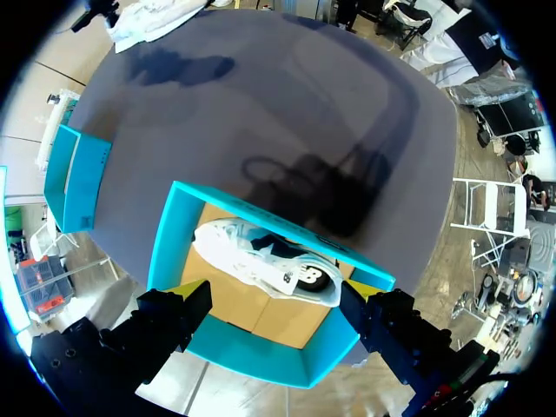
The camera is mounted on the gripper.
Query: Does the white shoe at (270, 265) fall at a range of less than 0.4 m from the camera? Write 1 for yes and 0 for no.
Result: 1
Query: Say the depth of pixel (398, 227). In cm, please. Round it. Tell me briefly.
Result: From where the picture was taken, pixel (398, 227) is about 37 cm away.
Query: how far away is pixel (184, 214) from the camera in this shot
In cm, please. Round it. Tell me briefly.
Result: Looking through the camera, pixel (184, 214) is about 30 cm away.
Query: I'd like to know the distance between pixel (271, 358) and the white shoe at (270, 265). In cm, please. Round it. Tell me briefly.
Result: The direct distance between pixel (271, 358) and the white shoe at (270, 265) works out to 26 cm.
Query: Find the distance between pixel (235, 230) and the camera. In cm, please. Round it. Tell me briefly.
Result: Measured from the camera, pixel (235, 230) is 31 cm away.
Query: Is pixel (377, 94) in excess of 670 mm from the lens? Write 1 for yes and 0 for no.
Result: 0
